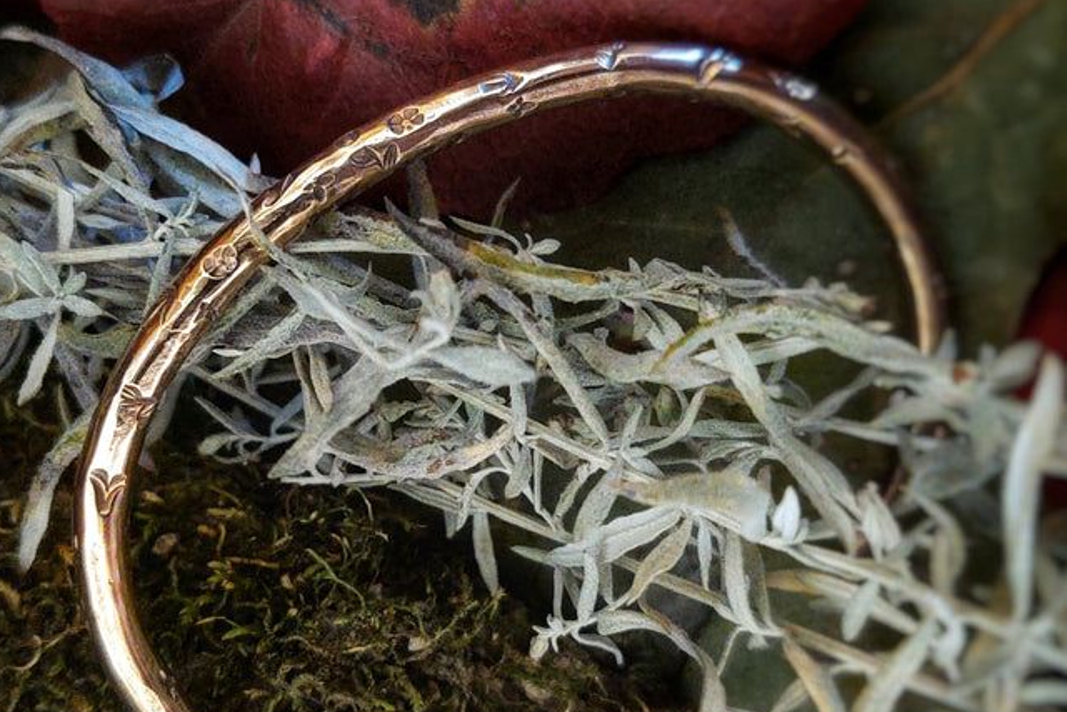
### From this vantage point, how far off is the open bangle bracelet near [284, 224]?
I'd estimate 9.2 centimeters.

